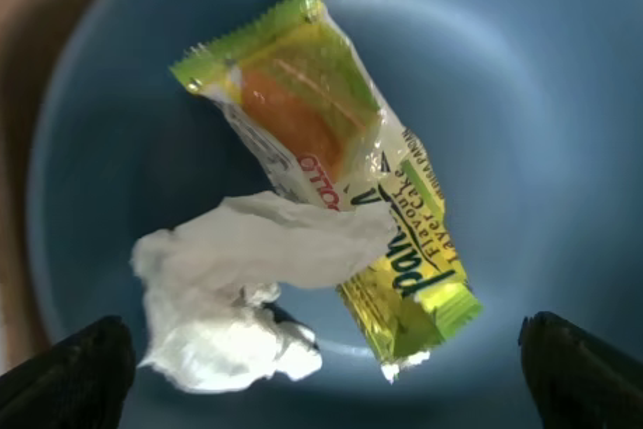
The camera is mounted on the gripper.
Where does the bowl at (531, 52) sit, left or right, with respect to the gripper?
right
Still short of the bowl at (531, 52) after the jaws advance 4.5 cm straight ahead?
yes
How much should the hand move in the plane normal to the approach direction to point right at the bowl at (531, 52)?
right by 7.4 cm, up by 4.1 cm
